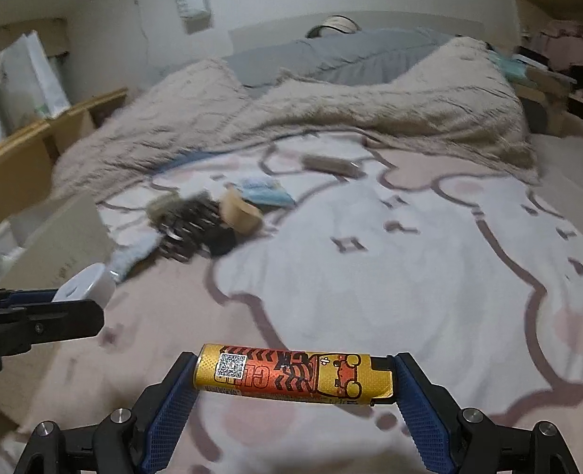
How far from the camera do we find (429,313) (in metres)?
0.184

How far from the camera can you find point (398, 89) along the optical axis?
19.84 inches

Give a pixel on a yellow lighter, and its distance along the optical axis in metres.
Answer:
(294,375), 0.097 metres

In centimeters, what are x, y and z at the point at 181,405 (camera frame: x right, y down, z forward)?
(-3.9, 5.6, 8.2)

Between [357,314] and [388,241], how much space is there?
0.093 meters

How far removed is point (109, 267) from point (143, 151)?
1.458 feet

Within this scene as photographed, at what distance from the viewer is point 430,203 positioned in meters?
0.306

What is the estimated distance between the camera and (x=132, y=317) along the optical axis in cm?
24.8

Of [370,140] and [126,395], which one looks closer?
[126,395]

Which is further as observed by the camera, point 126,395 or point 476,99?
point 476,99

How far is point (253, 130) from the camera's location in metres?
0.589

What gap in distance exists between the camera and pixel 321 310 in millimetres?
212

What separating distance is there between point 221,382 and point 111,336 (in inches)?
7.97

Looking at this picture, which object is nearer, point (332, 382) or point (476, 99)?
point (332, 382)

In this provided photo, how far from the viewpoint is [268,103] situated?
2.141ft

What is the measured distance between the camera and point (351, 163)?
404 millimetres

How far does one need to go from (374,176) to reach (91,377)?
1.358 feet

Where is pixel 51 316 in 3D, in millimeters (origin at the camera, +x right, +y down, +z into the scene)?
(-111, 31, 96)
